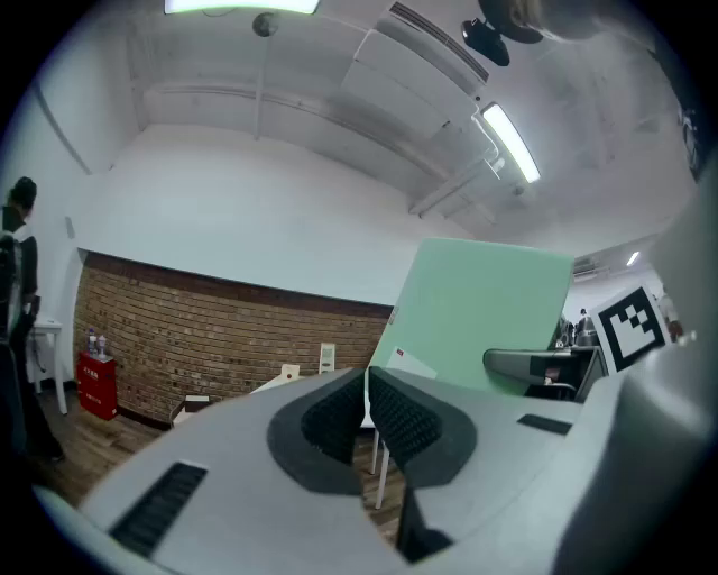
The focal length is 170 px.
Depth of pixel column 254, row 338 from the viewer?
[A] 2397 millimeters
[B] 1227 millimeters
B
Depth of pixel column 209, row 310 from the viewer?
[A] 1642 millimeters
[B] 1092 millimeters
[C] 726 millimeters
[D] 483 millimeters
B
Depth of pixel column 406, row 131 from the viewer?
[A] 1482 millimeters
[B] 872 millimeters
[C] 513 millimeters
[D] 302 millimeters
A
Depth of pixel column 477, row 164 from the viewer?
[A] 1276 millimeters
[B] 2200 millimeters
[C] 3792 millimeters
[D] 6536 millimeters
A
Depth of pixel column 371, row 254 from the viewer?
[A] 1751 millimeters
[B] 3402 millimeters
A
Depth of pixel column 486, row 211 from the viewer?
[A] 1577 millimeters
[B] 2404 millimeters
B
